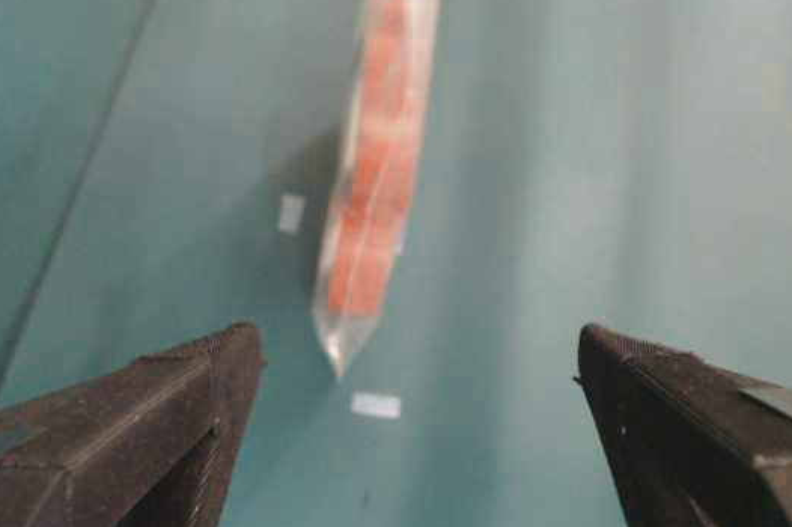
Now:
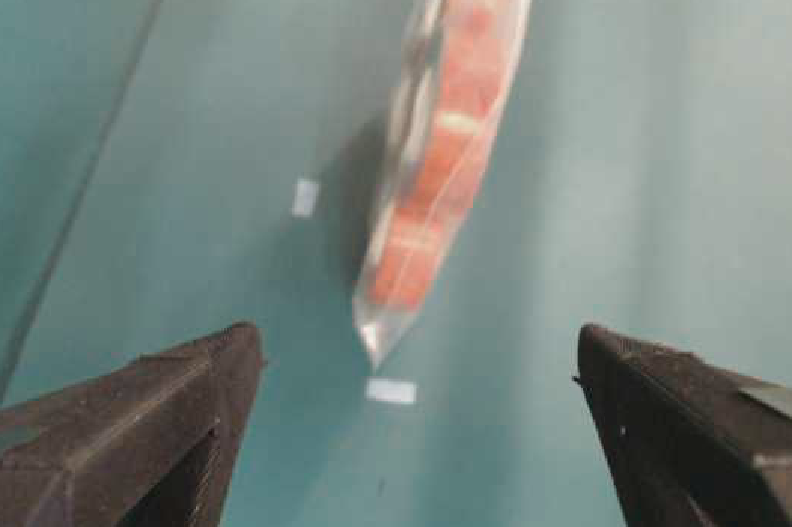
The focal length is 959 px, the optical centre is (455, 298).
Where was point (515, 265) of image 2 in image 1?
[499, 273]
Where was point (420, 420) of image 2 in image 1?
[406, 427]
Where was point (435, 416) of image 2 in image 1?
[420, 422]
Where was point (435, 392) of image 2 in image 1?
[415, 400]
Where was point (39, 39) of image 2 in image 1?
[28, 52]
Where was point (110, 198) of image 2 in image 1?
[99, 209]
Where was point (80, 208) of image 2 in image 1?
[69, 219]
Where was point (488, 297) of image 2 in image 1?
[472, 305]
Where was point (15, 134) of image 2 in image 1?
[5, 146]
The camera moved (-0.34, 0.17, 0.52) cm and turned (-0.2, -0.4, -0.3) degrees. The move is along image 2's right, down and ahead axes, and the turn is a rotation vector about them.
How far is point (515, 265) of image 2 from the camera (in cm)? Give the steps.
In image 1: (499, 273)
Lens distortion: small
Corrected for the turn = (499, 273) rotated by (0.2, 0.4, 0.3) degrees = (506, 270)
Disparity in x = 506 - 515 = -9 px, too small to triangulate
Depth by eye ≈ 36.8 cm
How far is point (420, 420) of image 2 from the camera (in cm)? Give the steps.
In image 1: (406, 427)
Lens distortion: small
Corrected for the turn = (406, 427) rotated by (0.2, 0.4, 0.3) degrees = (412, 423)
Disparity in x = 412 - 420 = -8 px, too small to triangulate
Depth by eye ≈ 32.9 cm
